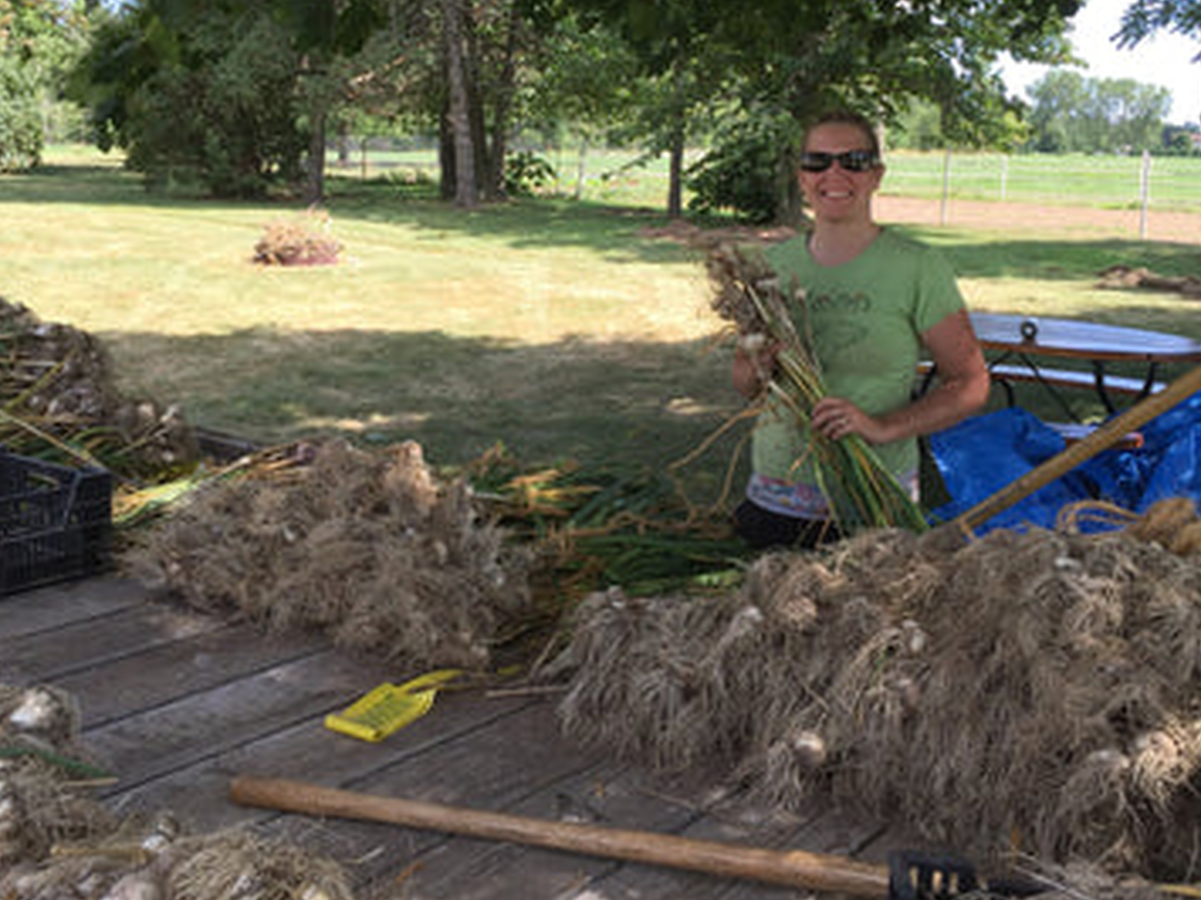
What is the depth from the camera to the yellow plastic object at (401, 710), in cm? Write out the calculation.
Edges: (340, 735), (455, 670)
True size parallel to the image plane ≈ 27.8 cm
Size in the image = √((455 - 340)² + (735 - 670)²) = 132 px
Focal length ≈ 1240 px
Distance from the camera = focal length · true size / size in the image = 1240 · 27.8 / 132 = 261.2 cm
